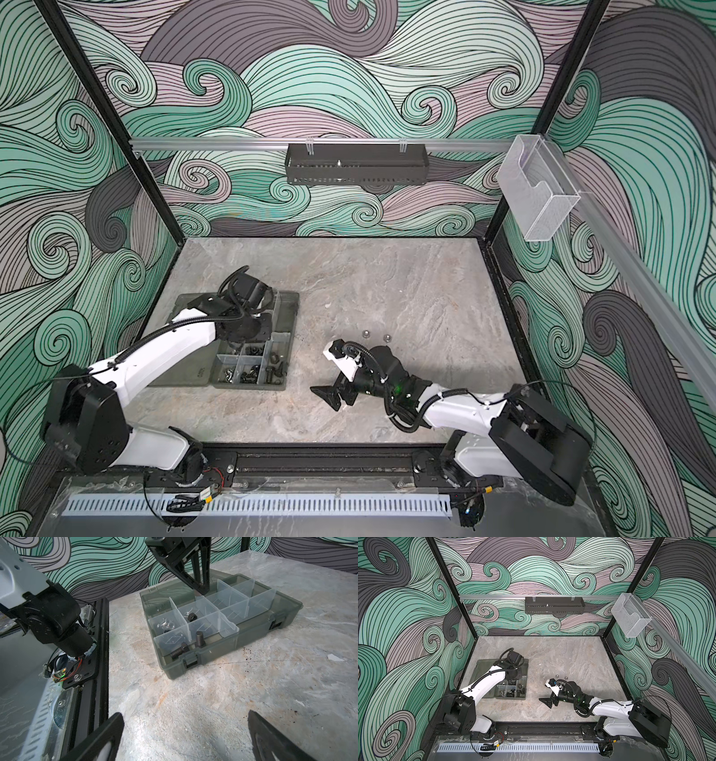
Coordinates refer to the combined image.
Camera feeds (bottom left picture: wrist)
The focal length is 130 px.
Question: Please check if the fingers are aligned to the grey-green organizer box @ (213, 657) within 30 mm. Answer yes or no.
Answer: no

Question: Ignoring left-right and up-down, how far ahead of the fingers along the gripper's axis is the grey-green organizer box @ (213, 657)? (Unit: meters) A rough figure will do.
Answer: Close to 0.15 m.

